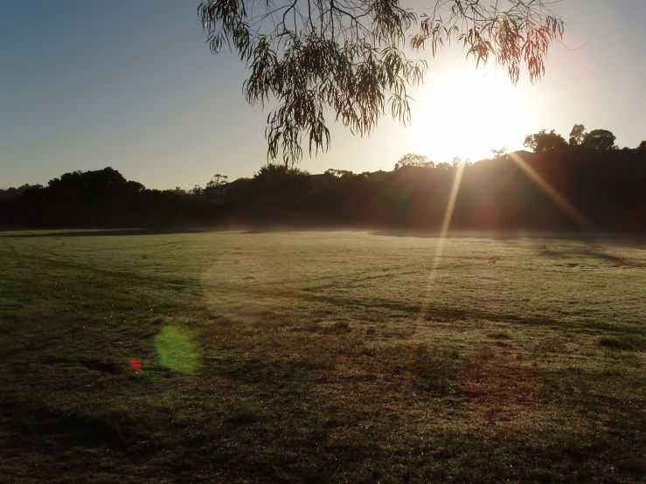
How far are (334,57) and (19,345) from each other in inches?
181

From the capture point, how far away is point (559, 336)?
19.3ft

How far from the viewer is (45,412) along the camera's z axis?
3908mm

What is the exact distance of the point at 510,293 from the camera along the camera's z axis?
29.0 feet

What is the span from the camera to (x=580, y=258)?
14805 mm

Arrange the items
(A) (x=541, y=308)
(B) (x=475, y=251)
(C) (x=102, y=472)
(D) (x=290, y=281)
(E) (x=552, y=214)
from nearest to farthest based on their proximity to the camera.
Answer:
1. (C) (x=102, y=472)
2. (A) (x=541, y=308)
3. (D) (x=290, y=281)
4. (B) (x=475, y=251)
5. (E) (x=552, y=214)

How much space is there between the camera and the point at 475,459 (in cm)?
311

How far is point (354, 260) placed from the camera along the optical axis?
1477 centimetres

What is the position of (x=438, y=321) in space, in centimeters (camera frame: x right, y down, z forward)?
(146, 100, 682)

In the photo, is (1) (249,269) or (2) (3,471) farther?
(1) (249,269)

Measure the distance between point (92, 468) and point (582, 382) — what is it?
3608mm

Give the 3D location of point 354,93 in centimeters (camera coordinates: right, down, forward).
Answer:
(35, -166, 606)

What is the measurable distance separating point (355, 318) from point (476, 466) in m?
4.05

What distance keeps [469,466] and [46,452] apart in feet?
8.43

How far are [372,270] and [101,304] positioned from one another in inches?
246

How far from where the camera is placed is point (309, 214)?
53.8m

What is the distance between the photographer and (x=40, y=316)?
7180mm

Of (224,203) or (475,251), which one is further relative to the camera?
(224,203)

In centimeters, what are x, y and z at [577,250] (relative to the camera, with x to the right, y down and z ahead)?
(823, 27, 1750)

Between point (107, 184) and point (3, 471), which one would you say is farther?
point (107, 184)

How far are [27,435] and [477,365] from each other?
356cm

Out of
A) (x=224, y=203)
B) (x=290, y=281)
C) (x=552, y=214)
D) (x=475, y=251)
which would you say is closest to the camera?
(x=290, y=281)

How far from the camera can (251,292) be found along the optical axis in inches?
369
